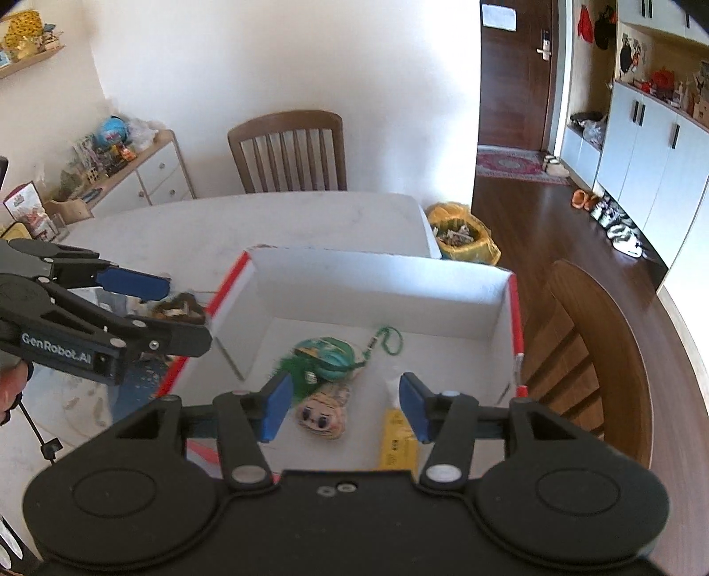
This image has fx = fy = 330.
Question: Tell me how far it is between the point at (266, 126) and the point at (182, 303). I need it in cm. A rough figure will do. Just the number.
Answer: 95

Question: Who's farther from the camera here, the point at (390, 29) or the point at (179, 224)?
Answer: point at (390, 29)

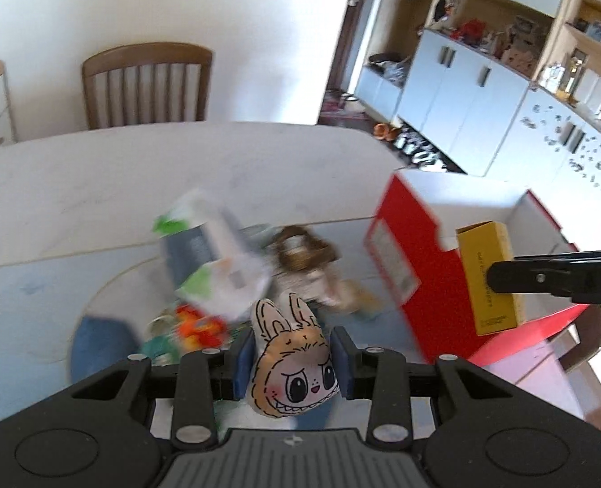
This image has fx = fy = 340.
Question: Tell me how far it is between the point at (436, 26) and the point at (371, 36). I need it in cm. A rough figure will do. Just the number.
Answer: 61

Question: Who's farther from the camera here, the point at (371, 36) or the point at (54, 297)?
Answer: point at (371, 36)

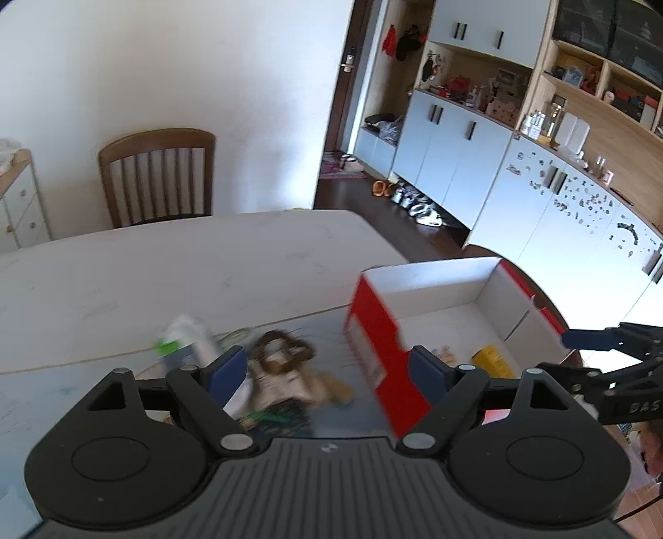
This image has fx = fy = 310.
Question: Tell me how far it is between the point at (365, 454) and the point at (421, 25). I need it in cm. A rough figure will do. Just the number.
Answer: 328

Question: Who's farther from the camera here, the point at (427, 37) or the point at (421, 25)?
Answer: point at (421, 25)

